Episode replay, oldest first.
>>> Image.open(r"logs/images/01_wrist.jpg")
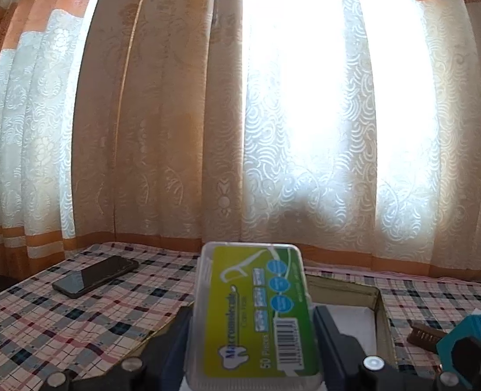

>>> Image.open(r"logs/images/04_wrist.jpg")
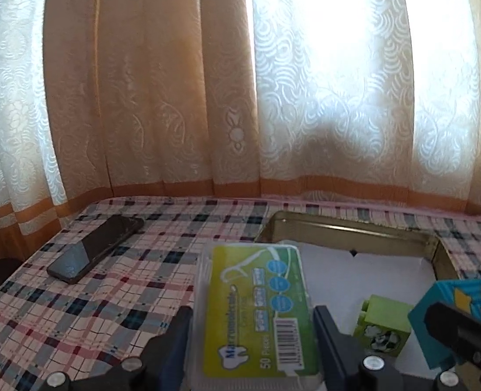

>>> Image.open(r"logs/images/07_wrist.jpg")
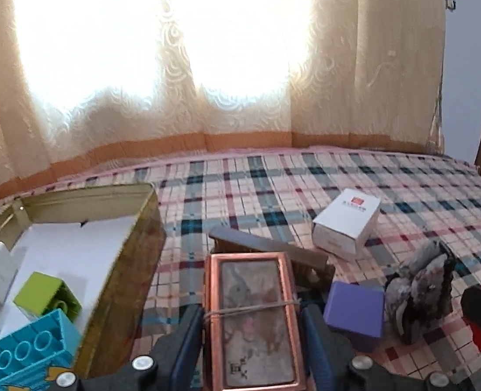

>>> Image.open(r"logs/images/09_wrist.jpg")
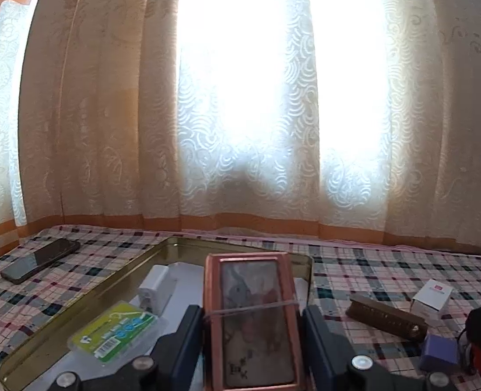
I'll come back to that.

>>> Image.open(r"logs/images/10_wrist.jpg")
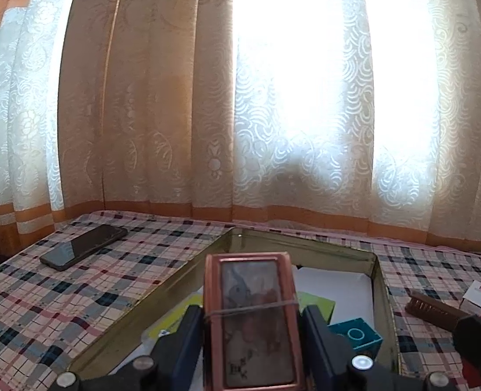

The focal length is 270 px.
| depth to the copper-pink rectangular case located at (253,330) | 9.8 centimetres |
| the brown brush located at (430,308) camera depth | 22.9 centimetres |
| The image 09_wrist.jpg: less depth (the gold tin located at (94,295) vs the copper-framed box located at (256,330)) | the copper-framed box |
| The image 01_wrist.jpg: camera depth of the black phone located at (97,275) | 39.4 centimetres |
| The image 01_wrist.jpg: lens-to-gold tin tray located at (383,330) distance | 22.1 centimetres |
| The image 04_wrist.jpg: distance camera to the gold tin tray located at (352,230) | 27.9 centimetres |
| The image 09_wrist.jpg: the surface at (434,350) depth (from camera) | 16.9 centimetres |
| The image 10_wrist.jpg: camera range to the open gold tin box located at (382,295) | 22.7 centimetres |
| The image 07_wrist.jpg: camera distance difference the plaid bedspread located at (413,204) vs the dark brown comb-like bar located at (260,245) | 9.9 centimetres |
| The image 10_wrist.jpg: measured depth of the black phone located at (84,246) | 37.9 centimetres |
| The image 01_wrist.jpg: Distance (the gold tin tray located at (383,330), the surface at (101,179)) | 62.2 centimetres |
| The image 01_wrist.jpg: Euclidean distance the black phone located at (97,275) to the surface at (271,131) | 40.4 centimetres |
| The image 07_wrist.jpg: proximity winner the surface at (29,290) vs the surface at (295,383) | the surface at (295,383) |
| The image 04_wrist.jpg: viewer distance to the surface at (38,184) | 51.5 centimetres |
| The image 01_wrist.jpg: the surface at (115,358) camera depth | 21.0 centimetres |
